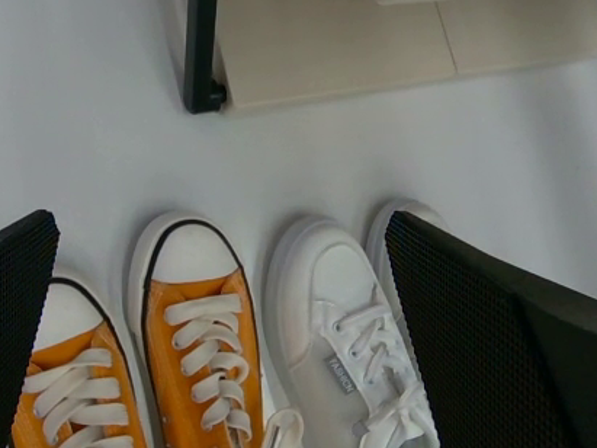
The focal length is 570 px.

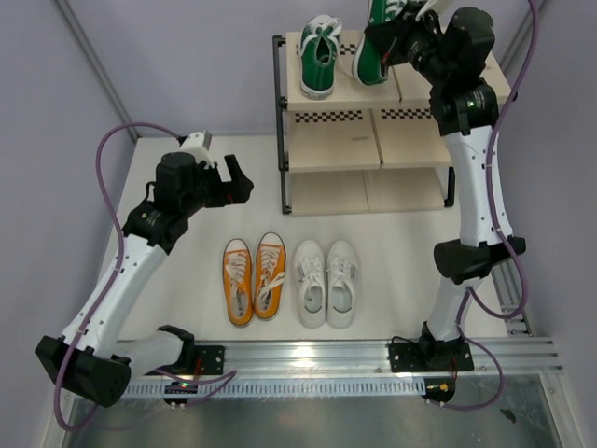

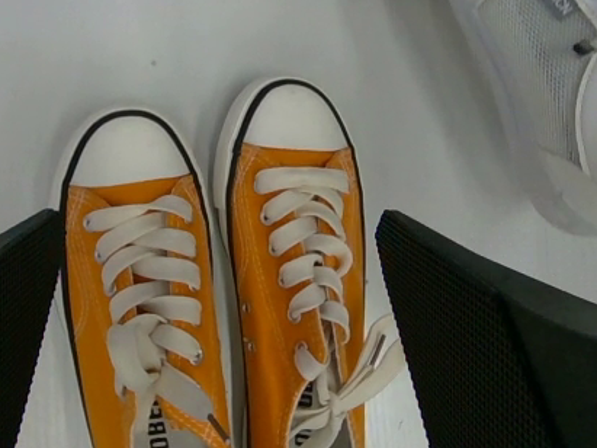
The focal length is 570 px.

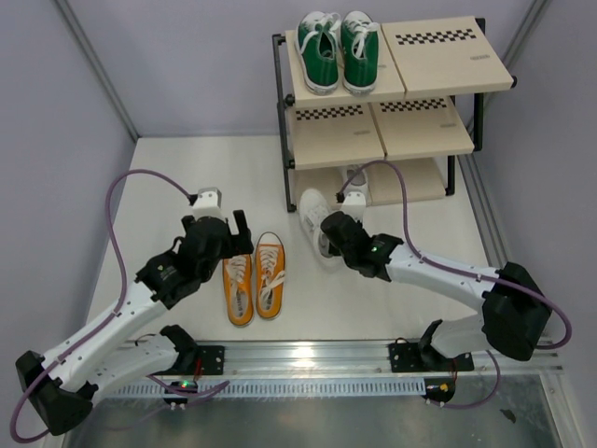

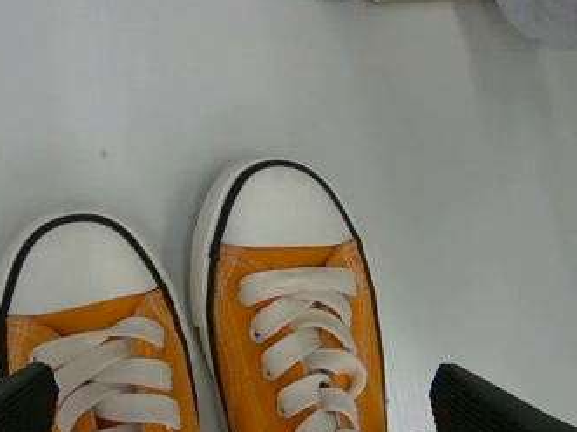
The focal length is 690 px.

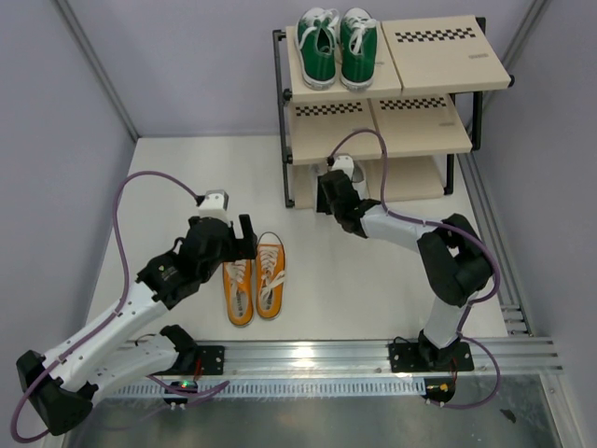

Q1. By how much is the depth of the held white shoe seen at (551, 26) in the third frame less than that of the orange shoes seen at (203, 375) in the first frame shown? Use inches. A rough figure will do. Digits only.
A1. 3

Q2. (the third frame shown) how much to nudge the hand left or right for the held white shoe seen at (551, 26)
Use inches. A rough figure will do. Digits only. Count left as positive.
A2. -6

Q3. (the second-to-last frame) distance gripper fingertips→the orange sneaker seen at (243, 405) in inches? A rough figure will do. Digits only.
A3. 6

